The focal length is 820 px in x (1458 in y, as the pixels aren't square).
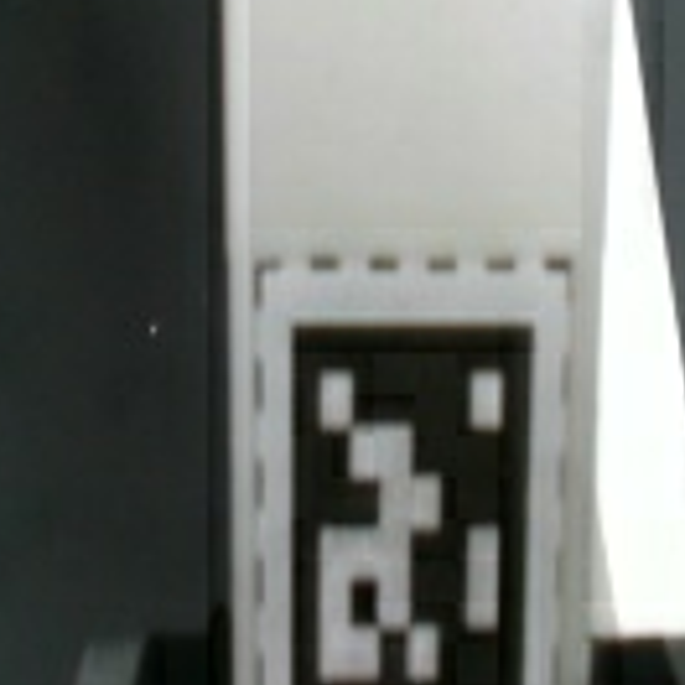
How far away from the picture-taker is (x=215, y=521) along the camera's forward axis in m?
0.190

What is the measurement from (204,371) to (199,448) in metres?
0.010

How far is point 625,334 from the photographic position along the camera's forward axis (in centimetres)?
15.9

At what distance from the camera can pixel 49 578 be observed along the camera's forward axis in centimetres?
18.9

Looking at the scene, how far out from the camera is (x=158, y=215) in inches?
6.97

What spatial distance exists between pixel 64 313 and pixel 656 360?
12.3 cm

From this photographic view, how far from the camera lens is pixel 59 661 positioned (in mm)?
192

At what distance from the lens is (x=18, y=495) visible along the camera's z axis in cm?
18.5

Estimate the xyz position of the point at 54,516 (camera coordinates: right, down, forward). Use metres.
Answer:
(-0.065, 0.022, 0.186)

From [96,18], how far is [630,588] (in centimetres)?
12.7

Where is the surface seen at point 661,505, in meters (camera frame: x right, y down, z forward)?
(0.063, 0.018, 0.165)

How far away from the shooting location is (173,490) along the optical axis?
18.7 cm

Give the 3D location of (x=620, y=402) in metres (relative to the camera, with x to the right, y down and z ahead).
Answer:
(0.054, 0.006, 0.160)

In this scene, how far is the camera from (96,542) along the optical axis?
18.8 centimetres

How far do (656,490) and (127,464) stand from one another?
113 millimetres

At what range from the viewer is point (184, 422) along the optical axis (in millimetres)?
185
